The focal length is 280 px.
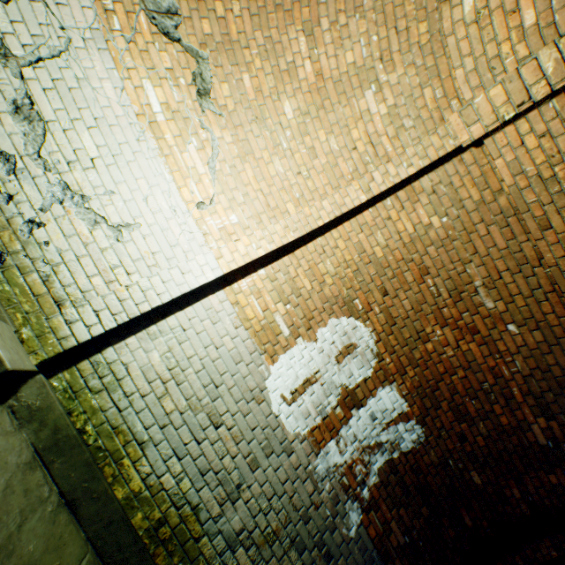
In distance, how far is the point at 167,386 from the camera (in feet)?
8.20

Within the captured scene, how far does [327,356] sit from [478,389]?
2047mm

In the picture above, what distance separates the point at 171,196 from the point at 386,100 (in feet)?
8.75

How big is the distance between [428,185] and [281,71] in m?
2.20

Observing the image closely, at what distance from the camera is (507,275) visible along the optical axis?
3.26 meters

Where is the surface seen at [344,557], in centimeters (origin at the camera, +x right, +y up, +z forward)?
(65, -286, 294)

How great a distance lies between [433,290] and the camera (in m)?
3.57

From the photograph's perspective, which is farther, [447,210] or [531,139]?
[447,210]

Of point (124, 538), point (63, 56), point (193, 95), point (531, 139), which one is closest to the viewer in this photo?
point (124, 538)

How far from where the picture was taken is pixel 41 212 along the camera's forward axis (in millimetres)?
2275

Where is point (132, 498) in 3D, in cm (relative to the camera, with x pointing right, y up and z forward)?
(-116, -167, 218)

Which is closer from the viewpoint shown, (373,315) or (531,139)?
(531,139)

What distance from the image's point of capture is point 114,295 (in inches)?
89.6

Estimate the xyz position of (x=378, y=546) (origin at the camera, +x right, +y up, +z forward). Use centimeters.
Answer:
(107, -295, 316)

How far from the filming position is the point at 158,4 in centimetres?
277

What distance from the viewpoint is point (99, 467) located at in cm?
210

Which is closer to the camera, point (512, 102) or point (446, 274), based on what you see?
point (512, 102)

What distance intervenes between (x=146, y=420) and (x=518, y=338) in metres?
4.11

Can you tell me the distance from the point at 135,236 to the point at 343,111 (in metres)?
2.78

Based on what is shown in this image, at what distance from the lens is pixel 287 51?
3.28 meters

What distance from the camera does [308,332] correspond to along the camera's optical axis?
336 centimetres

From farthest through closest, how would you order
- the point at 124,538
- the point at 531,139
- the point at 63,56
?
the point at 531,139
the point at 63,56
the point at 124,538

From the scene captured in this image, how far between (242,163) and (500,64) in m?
2.65
